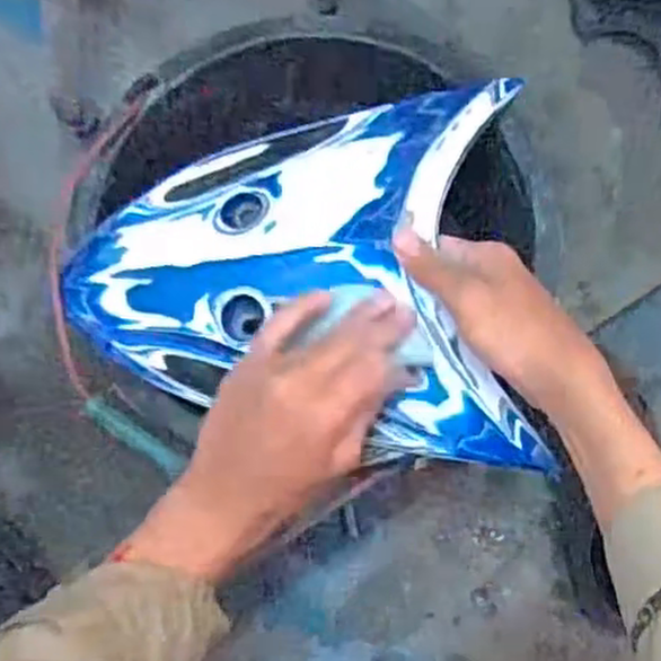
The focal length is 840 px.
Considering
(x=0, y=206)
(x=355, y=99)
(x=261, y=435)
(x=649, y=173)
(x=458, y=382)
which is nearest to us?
(x=261, y=435)

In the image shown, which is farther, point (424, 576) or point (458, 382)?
point (424, 576)

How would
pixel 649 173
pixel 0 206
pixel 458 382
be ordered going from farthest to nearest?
pixel 0 206 → pixel 649 173 → pixel 458 382

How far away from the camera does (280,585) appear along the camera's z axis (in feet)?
2.535

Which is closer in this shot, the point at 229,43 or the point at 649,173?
the point at 229,43

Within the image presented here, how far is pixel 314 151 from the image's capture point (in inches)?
23.46

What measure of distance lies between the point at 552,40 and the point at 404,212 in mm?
480

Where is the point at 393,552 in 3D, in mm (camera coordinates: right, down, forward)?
(60, 213, 783)

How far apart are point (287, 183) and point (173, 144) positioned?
105mm

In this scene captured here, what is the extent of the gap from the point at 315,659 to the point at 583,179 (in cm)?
54.3

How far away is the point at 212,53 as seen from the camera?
64.6cm

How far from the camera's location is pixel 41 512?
0.800 meters

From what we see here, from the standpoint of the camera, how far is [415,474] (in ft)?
2.614

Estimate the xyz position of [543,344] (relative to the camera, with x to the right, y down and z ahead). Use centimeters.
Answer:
(11.7, 0.8, 45.6)

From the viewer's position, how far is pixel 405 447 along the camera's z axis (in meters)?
0.528

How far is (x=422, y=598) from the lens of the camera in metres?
0.769

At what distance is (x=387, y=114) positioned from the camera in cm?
60.6

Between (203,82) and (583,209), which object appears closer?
(203,82)

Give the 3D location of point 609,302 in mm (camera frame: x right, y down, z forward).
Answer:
(283, -28, 836)

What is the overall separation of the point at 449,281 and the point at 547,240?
375 millimetres

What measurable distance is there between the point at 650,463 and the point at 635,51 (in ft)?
2.043

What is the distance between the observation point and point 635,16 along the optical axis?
0.906 m

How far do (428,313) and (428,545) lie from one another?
34.6 cm
